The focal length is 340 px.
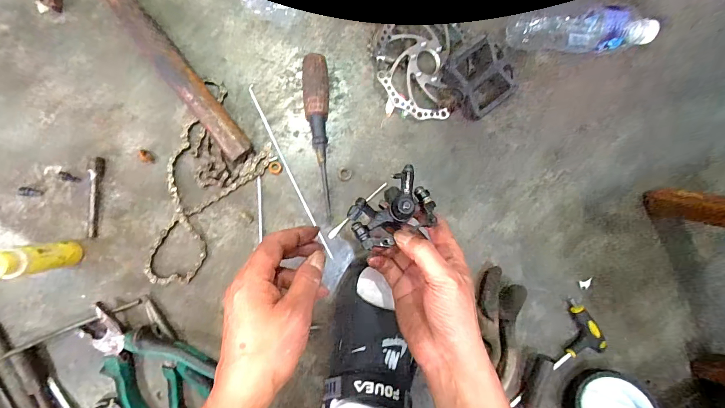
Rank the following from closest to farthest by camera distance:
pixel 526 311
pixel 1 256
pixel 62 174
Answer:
pixel 1 256, pixel 62 174, pixel 526 311

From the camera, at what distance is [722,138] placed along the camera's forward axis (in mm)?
599

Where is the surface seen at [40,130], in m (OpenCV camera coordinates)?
(-0.376, -0.086, 0.397)

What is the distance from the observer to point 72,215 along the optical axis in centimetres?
40.3

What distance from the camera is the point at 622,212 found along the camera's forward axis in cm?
52.2

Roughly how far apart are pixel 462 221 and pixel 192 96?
386 mm

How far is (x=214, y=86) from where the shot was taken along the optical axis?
1.404 feet

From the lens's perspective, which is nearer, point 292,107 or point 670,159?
point 292,107

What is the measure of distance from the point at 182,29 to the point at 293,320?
15.21 inches

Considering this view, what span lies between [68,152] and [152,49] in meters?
0.16

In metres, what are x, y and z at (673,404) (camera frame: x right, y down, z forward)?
(0.496, 0.321, 0.543)

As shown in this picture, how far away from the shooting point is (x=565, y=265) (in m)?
0.52

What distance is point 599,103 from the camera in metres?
0.52

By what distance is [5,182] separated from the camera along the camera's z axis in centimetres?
39.4

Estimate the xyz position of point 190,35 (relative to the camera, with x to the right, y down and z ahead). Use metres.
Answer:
(-0.214, -0.210, 0.424)

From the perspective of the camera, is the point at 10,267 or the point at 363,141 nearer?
the point at 10,267

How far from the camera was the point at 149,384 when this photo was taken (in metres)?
0.42

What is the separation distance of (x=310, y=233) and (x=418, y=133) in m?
0.23

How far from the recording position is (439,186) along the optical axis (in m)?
0.48

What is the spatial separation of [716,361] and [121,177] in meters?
1.20

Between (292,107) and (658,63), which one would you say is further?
(658,63)

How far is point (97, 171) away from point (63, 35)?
164 millimetres

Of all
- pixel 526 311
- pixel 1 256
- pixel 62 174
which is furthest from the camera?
pixel 526 311
